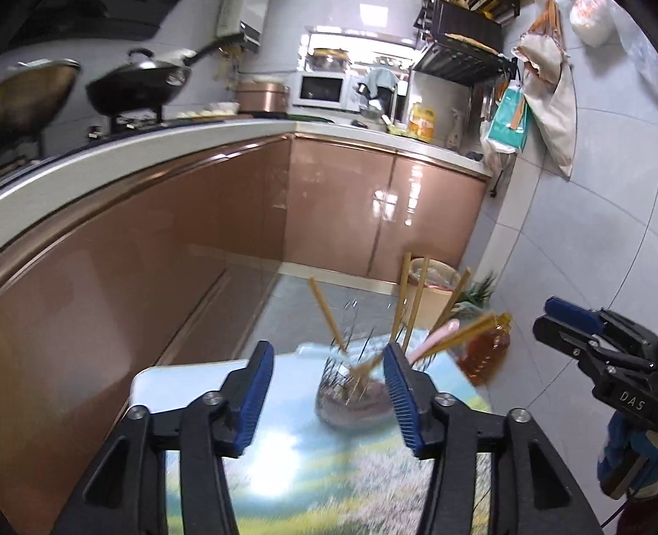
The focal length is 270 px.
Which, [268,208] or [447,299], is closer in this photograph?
[268,208]

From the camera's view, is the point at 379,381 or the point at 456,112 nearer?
the point at 379,381

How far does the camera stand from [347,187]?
114.0 cm

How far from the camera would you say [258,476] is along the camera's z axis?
10.13 inches

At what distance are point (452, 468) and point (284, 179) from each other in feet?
3.75

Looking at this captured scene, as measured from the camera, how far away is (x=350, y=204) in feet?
3.87

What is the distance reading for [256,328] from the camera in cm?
108.2

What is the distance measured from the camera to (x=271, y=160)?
0.86 meters

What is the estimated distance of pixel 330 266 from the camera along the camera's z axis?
1370 millimetres

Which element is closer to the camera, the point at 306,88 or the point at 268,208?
the point at 268,208

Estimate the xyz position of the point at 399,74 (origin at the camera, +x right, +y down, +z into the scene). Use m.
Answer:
(0.455, -1.250, 1.345)

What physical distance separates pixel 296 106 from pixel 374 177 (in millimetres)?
804

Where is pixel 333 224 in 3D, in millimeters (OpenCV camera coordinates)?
(20, -202, 1243)

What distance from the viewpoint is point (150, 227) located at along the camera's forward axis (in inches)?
13.92

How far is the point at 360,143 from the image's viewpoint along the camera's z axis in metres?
1.03

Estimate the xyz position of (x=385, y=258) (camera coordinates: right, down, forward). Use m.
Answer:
(0.277, -0.044, 1.295)

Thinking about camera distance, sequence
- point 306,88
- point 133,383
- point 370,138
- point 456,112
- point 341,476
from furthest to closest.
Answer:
1. point 306,88
2. point 456,112
3. point 370,138
4. point 133,383
5. point 341,476

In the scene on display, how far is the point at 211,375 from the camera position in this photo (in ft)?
1.24

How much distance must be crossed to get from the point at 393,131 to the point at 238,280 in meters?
1.08

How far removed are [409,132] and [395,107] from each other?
0.17 metres

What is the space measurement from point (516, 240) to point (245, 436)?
1.23m

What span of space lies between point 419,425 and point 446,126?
1.69 m

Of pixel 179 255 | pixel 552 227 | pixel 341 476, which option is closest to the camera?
pixel 341 476
